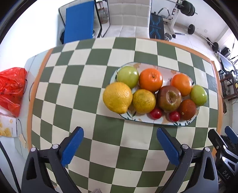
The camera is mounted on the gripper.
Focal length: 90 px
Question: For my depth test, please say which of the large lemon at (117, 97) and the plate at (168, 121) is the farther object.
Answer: the plate

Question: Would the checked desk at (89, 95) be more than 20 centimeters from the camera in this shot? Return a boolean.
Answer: true

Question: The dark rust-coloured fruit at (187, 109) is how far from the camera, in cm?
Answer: 17.6 centimeters

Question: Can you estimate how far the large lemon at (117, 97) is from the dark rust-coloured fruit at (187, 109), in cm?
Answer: 17.1 centimeters

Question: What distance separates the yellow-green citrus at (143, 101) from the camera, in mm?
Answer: 181 millimeters

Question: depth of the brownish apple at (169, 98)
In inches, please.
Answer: 7.0 inches

